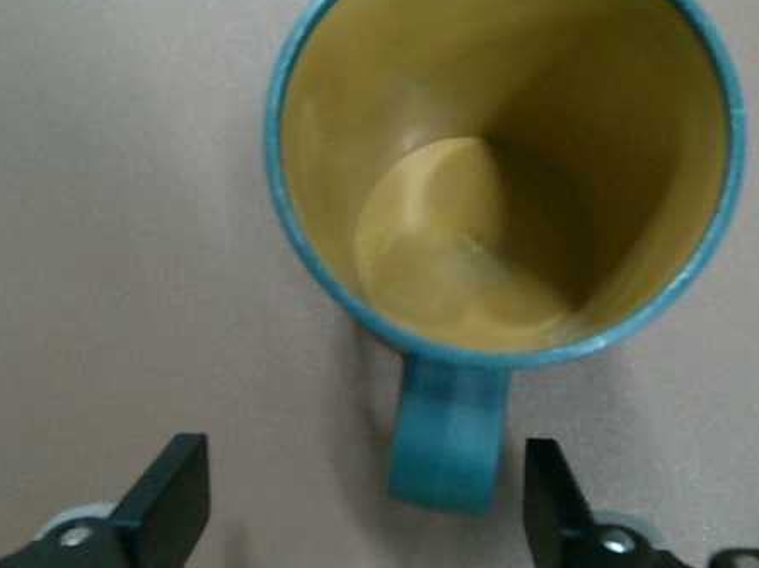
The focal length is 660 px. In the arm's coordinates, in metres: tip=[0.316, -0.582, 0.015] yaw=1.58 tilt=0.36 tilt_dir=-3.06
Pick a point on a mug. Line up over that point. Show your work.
Mug: pixel (502, 142)
Spot straight below the gripper: (374, 476)
Error right in the image ≈ 0.041 m
Error up in the image ≈ 0.100 m
Image right, in the arm's axes = (cos(yaw), sin(yaw)) = (cos(1.58), sin(1.58)) = (-0.009, 1.000)
Image up, in the arm's axes = (-sin(yaw), cos(yaw)) = (-1.000, -0.009)
Move = error right * image right + error up * image up = 0.041 * (-0.009, 1.000) + 0.100 * (-1.000, -0.009) = (-0.100, 0.040) m
Target = tip + move = (0.316, -0.582) + (-0.100, 0.040) = (0.216, -0.542) m
Length of the move = sqrt((-0.100)^2 + 0.040^2) = 0.108 m
Already lined up (within 0.02 m)? 0.108 >= 0.02, so no
